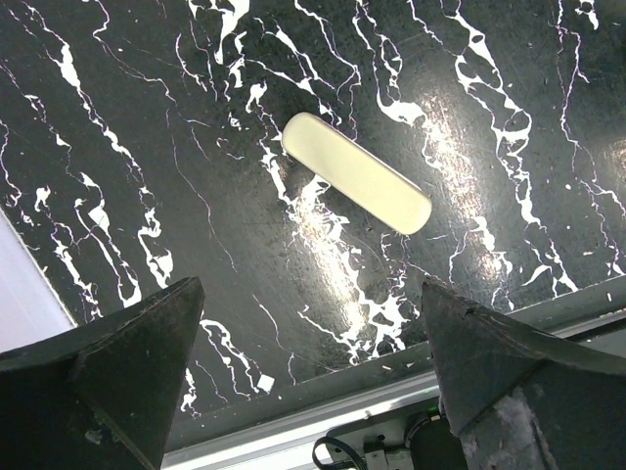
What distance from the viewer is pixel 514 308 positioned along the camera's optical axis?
298mm

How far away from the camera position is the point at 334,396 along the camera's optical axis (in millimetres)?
350

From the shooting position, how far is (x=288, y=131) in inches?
9.34

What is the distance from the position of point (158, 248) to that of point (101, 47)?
0.491ft

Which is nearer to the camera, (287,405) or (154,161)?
(154,161)

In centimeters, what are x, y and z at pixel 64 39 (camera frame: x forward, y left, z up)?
(26.6, 17.6, 14.0)

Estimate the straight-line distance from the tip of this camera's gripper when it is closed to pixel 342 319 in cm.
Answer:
17.0

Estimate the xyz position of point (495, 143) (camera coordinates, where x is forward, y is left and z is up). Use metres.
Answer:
(0.265, -0.126, 0.066)

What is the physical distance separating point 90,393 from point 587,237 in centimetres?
32.0

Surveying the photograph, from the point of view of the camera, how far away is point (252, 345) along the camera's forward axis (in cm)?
32.3

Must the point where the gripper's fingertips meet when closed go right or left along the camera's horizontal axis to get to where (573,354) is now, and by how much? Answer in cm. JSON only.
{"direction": "right", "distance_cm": 5.4}

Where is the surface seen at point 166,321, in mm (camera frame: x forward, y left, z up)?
(116, 45, -25)

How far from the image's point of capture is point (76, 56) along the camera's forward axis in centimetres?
26.8

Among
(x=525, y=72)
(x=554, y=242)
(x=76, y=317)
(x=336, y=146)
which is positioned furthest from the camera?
(x=76, y=317)

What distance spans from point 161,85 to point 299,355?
236 millimetres

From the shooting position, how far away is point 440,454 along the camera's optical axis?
27.6 centimetres

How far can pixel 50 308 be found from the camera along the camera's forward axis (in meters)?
0.33

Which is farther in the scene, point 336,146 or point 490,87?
point 490,87

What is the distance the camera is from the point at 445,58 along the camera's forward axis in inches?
9.91

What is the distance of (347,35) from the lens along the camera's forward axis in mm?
252

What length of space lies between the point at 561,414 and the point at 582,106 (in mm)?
262

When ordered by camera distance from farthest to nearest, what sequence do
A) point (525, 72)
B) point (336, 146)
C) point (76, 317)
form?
point (76, 317) > point (525, 72) > point (336, 146)

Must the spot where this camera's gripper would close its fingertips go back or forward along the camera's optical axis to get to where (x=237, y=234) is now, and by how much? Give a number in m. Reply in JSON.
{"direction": "forward", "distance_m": 0.148}

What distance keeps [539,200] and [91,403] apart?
29.2cm

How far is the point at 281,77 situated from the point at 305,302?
16.9cm

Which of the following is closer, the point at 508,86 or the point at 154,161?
the point at 508,86

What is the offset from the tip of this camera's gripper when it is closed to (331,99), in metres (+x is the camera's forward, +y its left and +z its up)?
(0.115, -0.014, 0.116)
